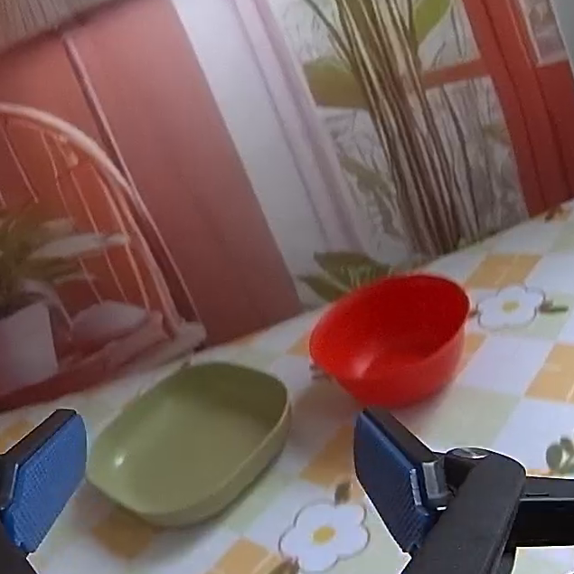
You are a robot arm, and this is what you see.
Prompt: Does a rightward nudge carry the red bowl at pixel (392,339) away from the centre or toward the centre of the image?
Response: away from the centre

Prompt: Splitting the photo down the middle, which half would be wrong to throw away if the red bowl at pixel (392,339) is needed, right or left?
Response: right

